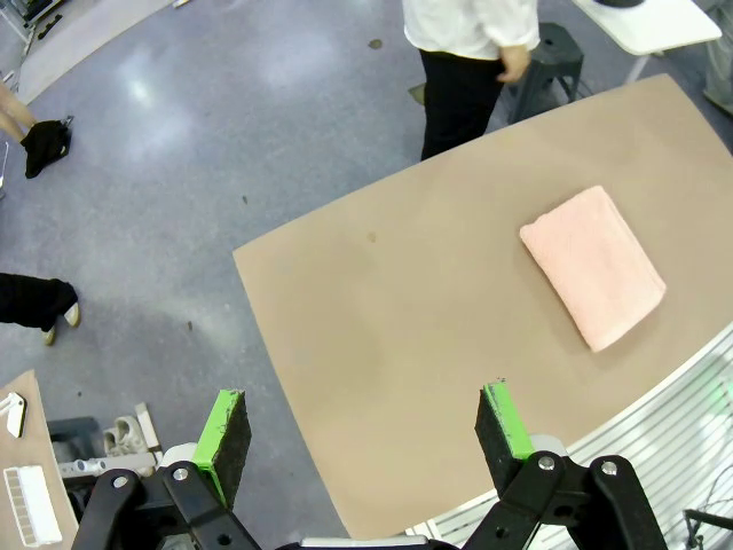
Between the surface at (x=391, y=50) and the surface at (x=296, y=446), the distance is 2.0 meters.
Between the surface at (x=296, y=446) and the surface at (x=499, y=256), the greater distance from the camera belongs to the surface at (x=296, y=446).
Of the pair the surface at (x=94, y=170) and the surface at (x=388, y=276), the one farther out is the surface at (x=94, y=170).
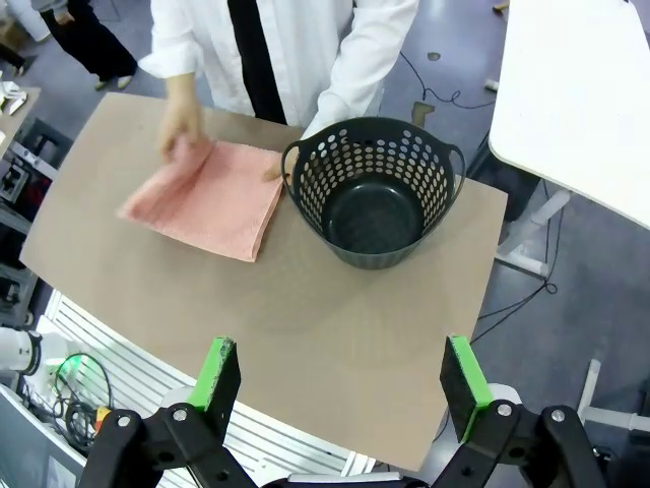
Between the surface at (x=258, y=103) and the surface at (x=161, y=35), the distance is 0.3 meters.
Between the surface at (x=119, y=358) and the surface at (x=402, y=384), the greater distance from the camera belongs to the surface at (x=119, y=358).
Of the pair the surface at (x=258, y=103) and the surface at (x=161, y=35), the one farther out is the surface at (x=258, y=103).
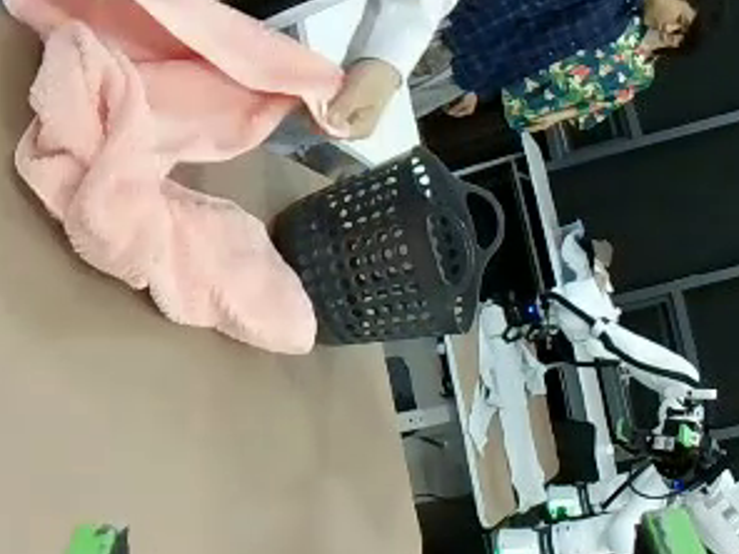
Between the surface at (x=128, y=390) and the surface at (x=548, y=437), the distance is 2.8 meters.
Between the surface at (x=548, y=437) and the surface at (x=103, y=457), the greater distance from the camera belongs to the surface at (x=548, y=437).
Of the pair the surface at (x=657, y=203) and the surface at (x=478, y=437), the one farther out is the surface at (x=657, y=203).
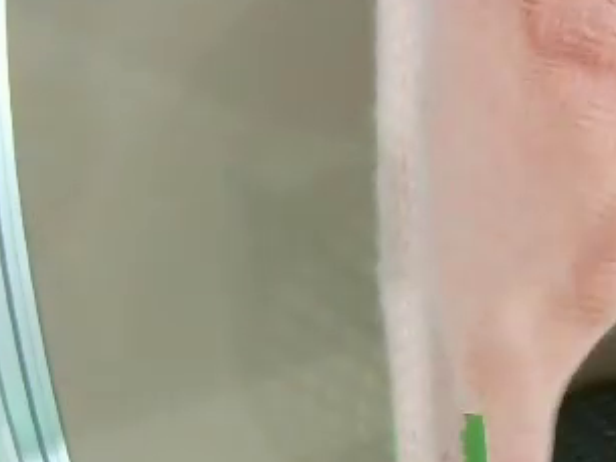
Between the surface at (x=578, y=420) and the surface at (x=188, y=311), the distance is 0.3 meters.
Between the surface at (x=27, y=394) and the surface at (x=158, y=194), the greater distance from the camera belongs to the surface at (x=27, y=394).
Of the pair the surface at (x=188, y=311) and the surface at (x=15, y=253), the one farther out is the surface at (x=15, y=253).
